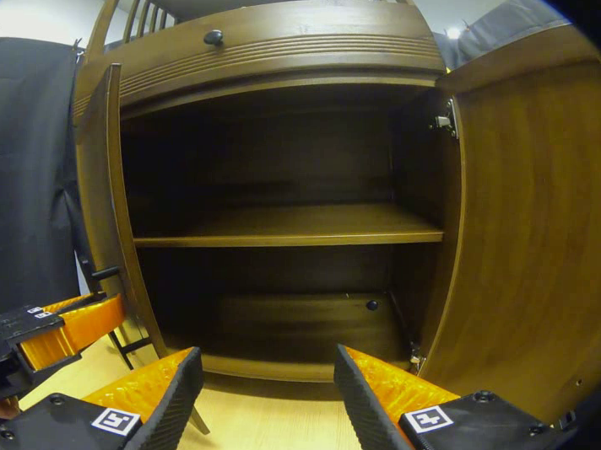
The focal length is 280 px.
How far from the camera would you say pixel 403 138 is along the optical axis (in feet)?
1.62

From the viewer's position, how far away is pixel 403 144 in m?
0.49

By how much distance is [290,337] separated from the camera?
0.53 meters

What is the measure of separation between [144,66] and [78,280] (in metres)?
1.00

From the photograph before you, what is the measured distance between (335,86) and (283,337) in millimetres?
528

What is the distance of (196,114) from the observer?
16.12 inches

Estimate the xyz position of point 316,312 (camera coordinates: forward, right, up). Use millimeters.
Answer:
(626, 42, -240)

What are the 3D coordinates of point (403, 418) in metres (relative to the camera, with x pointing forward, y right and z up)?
(0.064, 0.038, -0.073)

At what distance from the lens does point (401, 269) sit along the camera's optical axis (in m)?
0.55

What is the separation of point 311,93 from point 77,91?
0.39m

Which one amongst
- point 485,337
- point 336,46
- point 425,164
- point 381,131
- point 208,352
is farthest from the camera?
point 381,131

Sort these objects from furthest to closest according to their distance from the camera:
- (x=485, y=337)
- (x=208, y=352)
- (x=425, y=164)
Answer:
(x=208, y=352)
(x=425, y=164)
(x=485, y=337)

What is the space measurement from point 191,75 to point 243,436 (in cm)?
64.0

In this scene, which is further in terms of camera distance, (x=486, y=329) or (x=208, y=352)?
(x=208, y=352)

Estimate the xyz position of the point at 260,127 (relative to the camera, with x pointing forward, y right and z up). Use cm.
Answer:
(61.0, -9.1, 26.9)

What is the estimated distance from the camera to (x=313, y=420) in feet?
1.22

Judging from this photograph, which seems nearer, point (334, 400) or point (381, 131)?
point (334, 400)

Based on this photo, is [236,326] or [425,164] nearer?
[425,164]

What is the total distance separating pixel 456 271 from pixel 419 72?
10.94 inches

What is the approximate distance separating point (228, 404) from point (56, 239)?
3.023 ft

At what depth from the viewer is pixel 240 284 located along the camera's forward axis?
2.376 feet

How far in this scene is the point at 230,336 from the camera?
0.52 m

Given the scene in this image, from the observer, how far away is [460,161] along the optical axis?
0.837 feet
